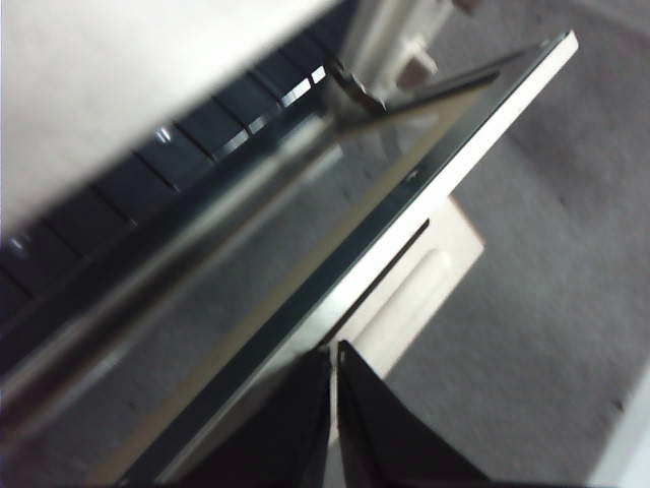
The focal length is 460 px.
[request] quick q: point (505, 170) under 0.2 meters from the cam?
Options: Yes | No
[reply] No
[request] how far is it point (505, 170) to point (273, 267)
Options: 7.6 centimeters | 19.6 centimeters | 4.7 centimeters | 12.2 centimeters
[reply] 19.6 centimeters
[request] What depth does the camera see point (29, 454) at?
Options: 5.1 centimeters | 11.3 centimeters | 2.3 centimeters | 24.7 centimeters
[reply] 24.7 centimeters
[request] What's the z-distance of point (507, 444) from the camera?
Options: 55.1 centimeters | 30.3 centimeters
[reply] 30.3 centimeters
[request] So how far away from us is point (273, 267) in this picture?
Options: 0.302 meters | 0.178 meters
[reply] 0.302 meters
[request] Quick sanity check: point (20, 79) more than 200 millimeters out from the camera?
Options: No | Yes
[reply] No
